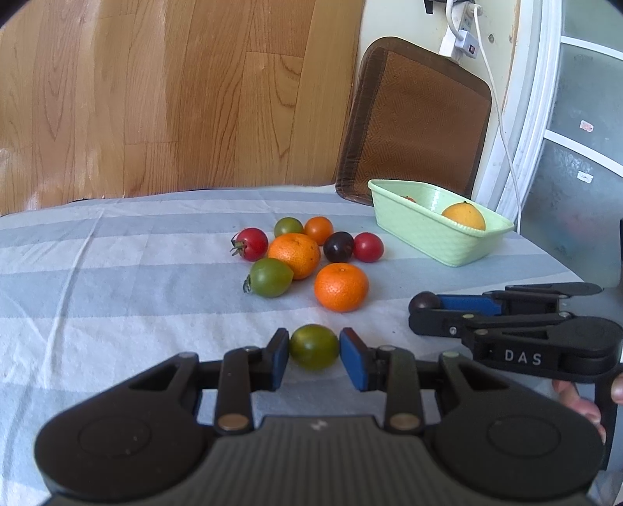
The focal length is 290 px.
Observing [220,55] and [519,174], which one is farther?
[519,174]

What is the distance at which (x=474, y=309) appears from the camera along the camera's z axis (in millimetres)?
195

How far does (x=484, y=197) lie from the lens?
0.671 m

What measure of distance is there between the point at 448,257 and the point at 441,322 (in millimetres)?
146

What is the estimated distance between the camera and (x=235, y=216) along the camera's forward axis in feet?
1.090

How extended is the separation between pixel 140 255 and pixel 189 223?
8.2cm

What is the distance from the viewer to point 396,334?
0.198 metres

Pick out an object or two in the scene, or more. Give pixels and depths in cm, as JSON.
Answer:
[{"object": "striped blue-and-white cloth", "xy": [116, 280], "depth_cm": 18.8}]

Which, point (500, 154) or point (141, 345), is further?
point (500, 154)

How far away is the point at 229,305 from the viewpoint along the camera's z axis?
194 mm

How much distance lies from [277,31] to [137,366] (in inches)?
17.86

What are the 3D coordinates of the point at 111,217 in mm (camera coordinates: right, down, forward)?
(-250, -61, 282)

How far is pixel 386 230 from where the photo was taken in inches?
14.45

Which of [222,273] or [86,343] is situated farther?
[222,273]

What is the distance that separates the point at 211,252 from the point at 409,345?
0.602 feet

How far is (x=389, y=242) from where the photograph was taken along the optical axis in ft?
1.100

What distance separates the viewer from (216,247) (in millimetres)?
258

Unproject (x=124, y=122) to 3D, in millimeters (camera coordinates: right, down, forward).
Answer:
(-286, -213, 315)
